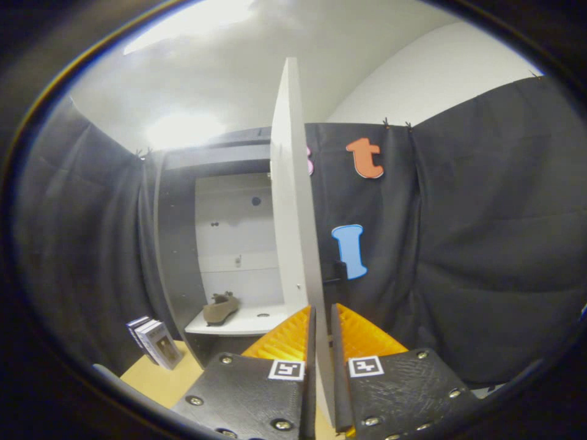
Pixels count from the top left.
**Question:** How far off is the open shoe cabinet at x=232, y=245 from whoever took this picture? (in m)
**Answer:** about 0.775 meters

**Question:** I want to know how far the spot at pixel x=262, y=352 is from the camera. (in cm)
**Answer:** about 8.2 centimeters

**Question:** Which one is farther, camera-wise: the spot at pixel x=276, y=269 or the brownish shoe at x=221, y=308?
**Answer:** the spot at pixel x=276, y=269

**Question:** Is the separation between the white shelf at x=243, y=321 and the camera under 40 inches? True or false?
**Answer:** true

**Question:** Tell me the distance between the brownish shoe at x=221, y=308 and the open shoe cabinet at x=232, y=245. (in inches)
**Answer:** about 12.4 inches

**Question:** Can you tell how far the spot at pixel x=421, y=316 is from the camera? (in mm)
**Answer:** about 831 millimeters

